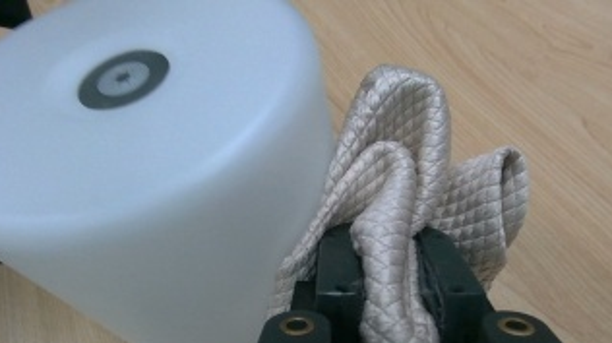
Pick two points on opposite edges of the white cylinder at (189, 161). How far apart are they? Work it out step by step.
Real size ≈ 8.3 cm
Edges: (3, 41), (301, 234)
Size in pixels = √((301 - 3)² + (234 - 41)²) = 355 px
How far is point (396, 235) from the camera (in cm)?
8.9
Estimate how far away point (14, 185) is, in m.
0.08
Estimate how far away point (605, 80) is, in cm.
24.0
